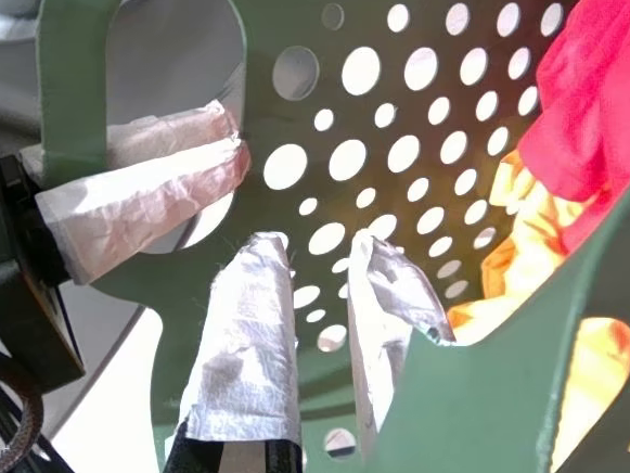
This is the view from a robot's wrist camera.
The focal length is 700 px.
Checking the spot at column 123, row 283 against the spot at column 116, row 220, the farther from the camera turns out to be the spot at column 123, row 283.
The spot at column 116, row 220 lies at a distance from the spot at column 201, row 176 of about 3.1 cm.
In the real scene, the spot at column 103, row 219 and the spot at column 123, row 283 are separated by 4.0 cm, point to point.
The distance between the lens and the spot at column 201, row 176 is 22.2 cm.
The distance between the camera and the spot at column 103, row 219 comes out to 20.6 cm.
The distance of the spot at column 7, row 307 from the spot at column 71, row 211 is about 3.4 cm.
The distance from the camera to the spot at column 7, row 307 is 18.8 cm.
